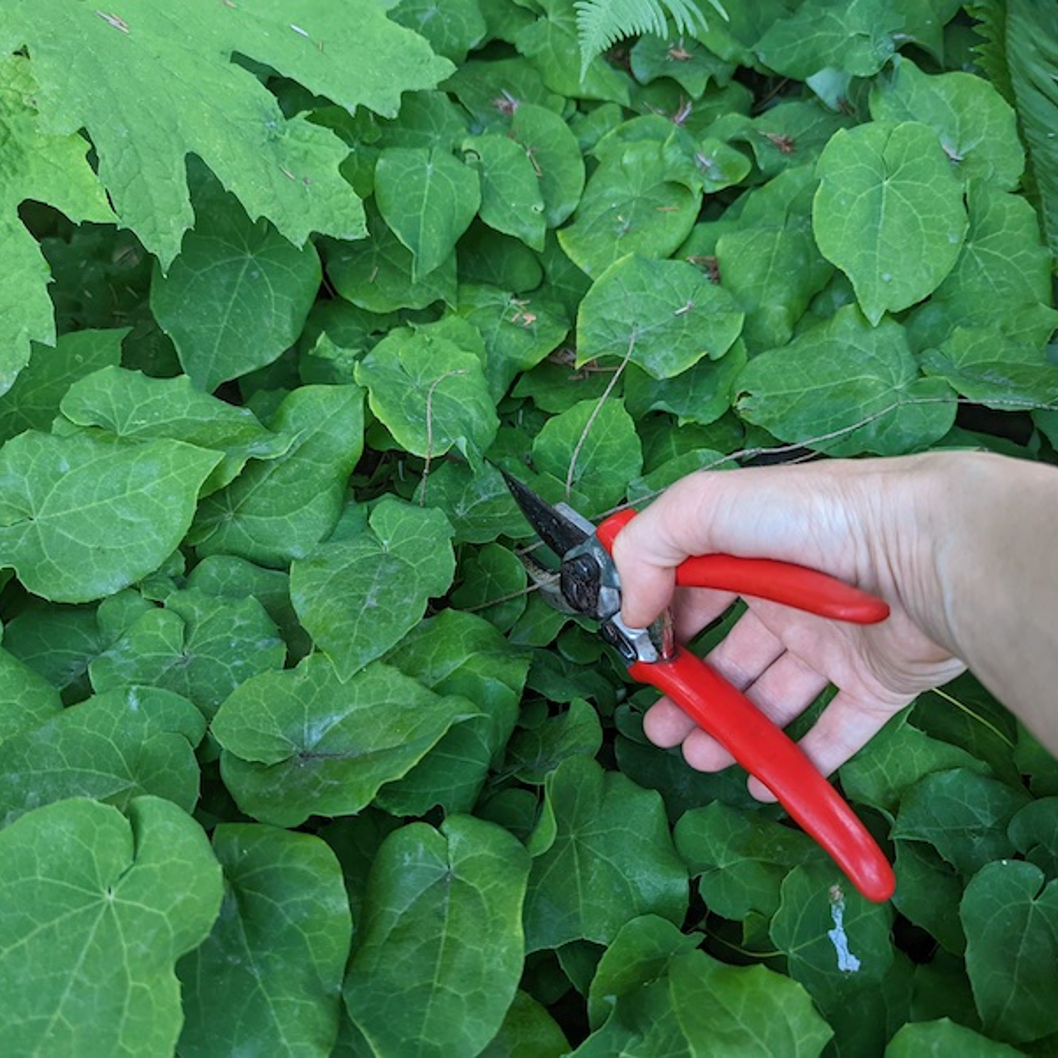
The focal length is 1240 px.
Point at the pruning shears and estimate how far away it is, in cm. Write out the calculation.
Pixel: (709, 686)
Edges: (501, 471), (895, 886)
Span in pixels = √((895 - 501)² + (886 - 471)²) = 572 px
Physical span ≈ 22.3 cm
Depth = focal length · physical span / span in pixels = 1240 · 22.3 / 572 = 48.3 cm
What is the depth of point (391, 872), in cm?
45.7
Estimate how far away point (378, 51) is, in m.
0.59
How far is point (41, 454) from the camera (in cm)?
52.2
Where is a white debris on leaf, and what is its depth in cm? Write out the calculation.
Pixel: (840, 934)
Edges: (832, 886), (847, 972)
Span in pixels = √((847 - 832)² + (972 - 886)²) = 87 px
Physical span ≈ 3.3 cm
Depth = focal length · physical span / span in pixels = 1240 · 3.3 / 87 = 47.0 cm
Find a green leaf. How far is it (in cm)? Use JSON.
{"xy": [64, 914], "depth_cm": 40.4}
